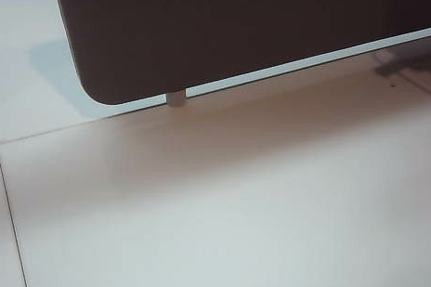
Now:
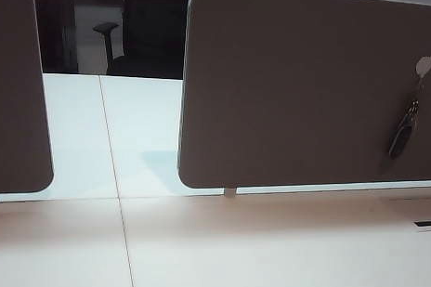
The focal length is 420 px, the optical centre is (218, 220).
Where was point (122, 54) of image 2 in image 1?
out of view
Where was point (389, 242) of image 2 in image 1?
[430, 138]
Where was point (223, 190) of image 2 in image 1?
[165, 97]
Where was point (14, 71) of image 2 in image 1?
out of view
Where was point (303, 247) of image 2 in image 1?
[305, 176]
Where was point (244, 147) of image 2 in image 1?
[183, 17]
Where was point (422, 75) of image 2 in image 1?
out of view
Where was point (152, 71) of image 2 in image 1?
out of view
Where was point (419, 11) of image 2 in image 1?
out of view
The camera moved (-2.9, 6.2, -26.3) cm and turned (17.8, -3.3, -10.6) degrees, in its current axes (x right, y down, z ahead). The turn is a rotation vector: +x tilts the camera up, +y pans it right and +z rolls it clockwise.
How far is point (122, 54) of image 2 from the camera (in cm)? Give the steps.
Match in image 1: out of view, so can't triangulate
Estimated depth ≈ 277.9 cm
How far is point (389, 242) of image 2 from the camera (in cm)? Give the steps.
Match in image 1: (430, 138)
Lens distortion: small
Without the rotation = (430, 138) rotated by (-17.8, 3.3, 10.6) degrees = (462, 313)
Parallax in x = 462 - 389 = 73 px
Pixels from centre = 462 - 218 = 244 px
Depth = (focal length × move right - pixels from centre × move ahead) / parallax = (420 × (-2.9) - 244 × (-26.3)) / 73 = (-1218 - (-6417.2)) / 73 = 5199.2 / 73 = 71.2 cm
